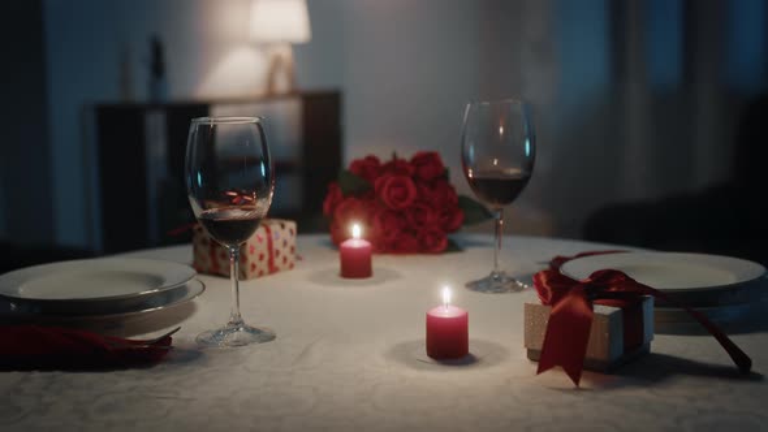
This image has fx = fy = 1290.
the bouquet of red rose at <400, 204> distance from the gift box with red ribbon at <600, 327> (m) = 0.6
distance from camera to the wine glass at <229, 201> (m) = 1.2
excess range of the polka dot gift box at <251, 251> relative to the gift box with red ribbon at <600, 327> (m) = 0.4
